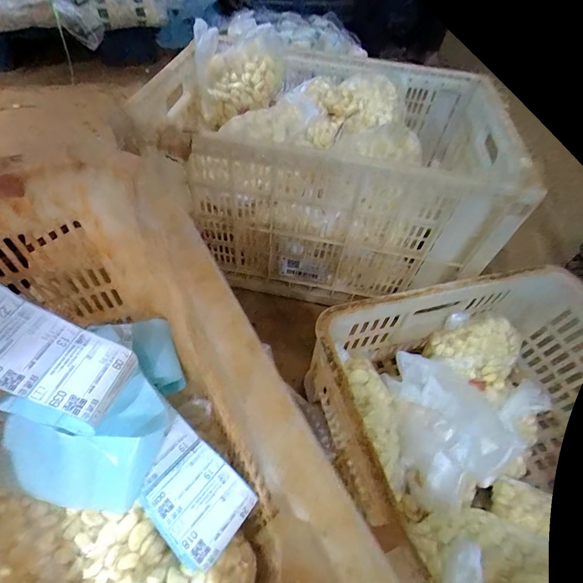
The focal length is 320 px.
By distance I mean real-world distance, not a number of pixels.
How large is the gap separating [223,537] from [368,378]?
26.1 centimetres

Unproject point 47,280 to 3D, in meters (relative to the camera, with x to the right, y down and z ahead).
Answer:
(-0.247, -0.011, 0.328)

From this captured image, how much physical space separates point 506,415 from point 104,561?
1.766 ft

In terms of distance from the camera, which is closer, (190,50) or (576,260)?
(190,50)

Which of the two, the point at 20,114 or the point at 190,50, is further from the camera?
the point at 20,114

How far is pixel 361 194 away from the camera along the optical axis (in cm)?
44.9

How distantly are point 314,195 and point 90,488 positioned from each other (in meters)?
0.419

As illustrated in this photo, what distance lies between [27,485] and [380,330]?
44.8 centimetres

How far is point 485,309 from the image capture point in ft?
1.740

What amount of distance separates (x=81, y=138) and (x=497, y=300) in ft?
3.977

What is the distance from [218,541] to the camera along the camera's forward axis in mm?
297

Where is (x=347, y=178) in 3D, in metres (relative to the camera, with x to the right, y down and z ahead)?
(0.072, -0.145, 0.419)

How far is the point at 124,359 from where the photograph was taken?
311 mm

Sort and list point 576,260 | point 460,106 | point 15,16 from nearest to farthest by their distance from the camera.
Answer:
point 460,106 → point 576,260 → point 15,16

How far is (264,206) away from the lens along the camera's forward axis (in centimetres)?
48.4

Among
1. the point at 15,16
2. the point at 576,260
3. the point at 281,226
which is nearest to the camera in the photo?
the point at 281,226

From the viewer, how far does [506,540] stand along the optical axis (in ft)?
1.216

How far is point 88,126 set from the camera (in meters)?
1.020

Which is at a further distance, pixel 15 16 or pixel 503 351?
pixel 15 16

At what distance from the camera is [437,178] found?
15.66 inches

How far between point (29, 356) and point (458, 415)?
47.1cm

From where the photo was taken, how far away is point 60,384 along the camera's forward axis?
10.84 inches

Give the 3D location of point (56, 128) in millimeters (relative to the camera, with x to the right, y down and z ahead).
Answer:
(-718, -499, 991)
